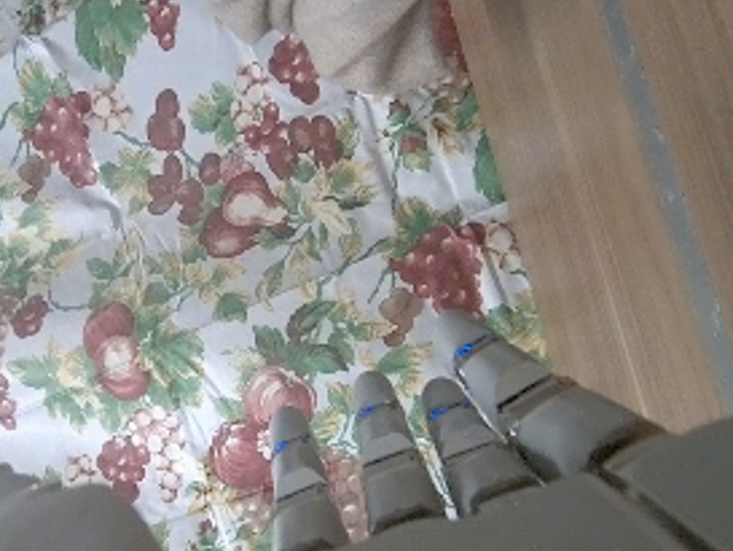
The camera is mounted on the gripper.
- What's the range from the camera to the surface at (x=36, y=133) (centimeters)? A rough figure will do.
- About 62cm.
- what is distance of the surface at (x=541, y=243) to the camera
Report lengths in centimeters. A rough figure will do.
- About 49cm.
- Compute the depth difference, the surface at (x=89, y=103) minus the surface at (x=710, y=380). Report lengths in centimeters. A rough figure will do.
- About 33cm.
- I'm wondering how far the surface at (x=339, y=9) is from the surface at (x=409, y=356). Report lengths in centimeters. A rough figure will do.
- About 31cm.
